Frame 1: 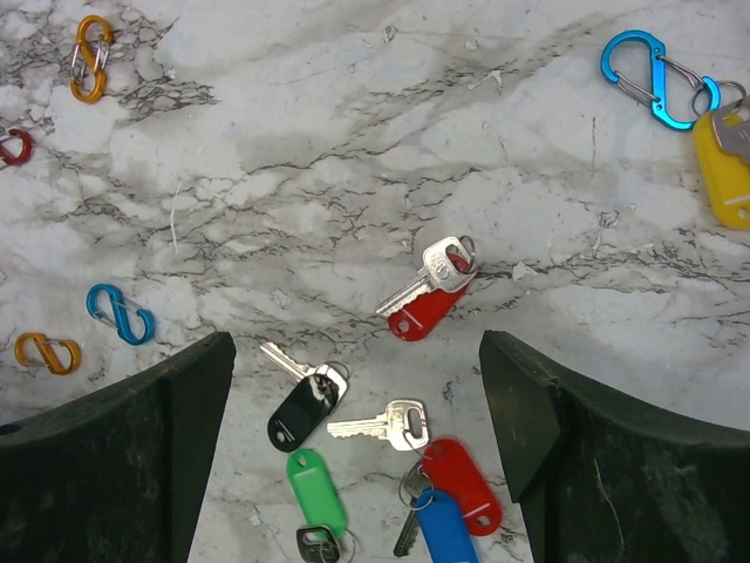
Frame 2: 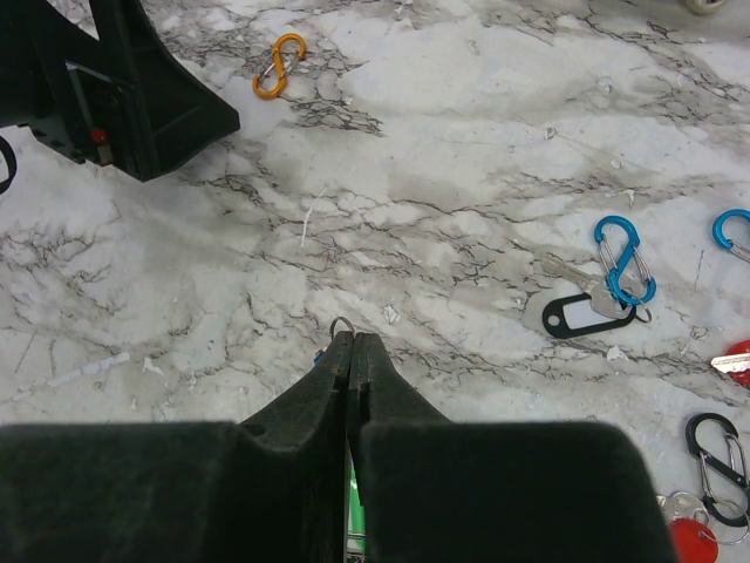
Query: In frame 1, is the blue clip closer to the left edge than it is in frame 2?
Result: yes
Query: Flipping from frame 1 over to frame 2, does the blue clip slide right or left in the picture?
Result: right
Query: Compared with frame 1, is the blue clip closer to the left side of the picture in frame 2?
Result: no
